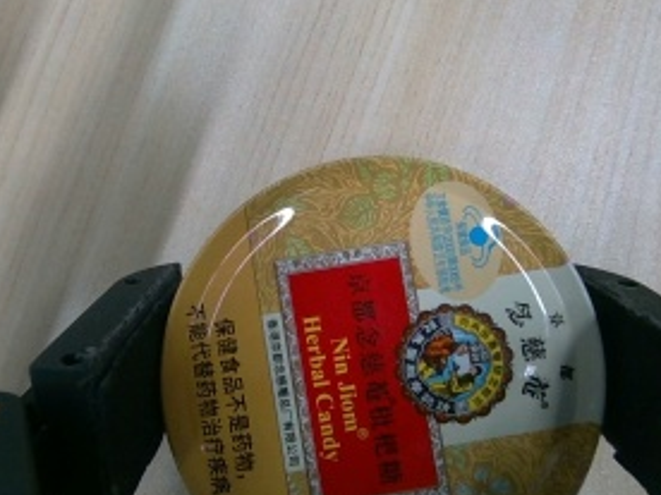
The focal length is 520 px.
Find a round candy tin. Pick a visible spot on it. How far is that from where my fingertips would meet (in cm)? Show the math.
Where the fingertips would meet: at (370, 297), depth: about 11.4 cm
Round candy tin: at (384, 364), depth: about 8.2 cm
Ahead = object depth - fingertip depth = 8.2 - 11.4 = -3.2 cm
Right of the fingertips: about 0.0 cm
Down from the fingertips: about 0.8 cm
Distance = sqrt(ahead^2 + right^2 + down^2) = sqrt((-3.2)^2 + 0.0^2 + 0.8^2) = 3.3 cm
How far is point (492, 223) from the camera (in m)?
0.073
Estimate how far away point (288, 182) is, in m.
0.074
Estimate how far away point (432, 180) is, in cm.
7.4
